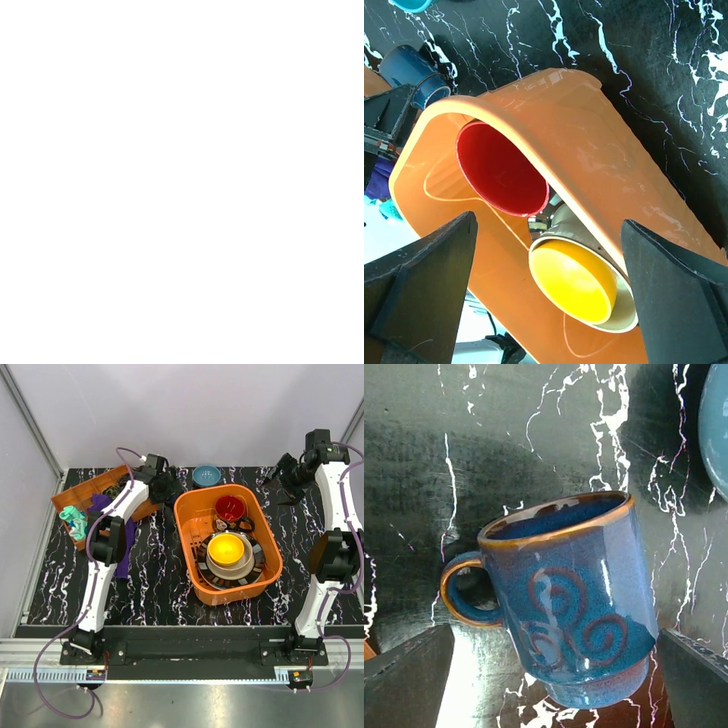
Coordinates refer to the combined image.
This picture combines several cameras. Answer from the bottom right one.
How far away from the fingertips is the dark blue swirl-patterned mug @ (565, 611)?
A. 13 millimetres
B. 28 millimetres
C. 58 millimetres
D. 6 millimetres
B
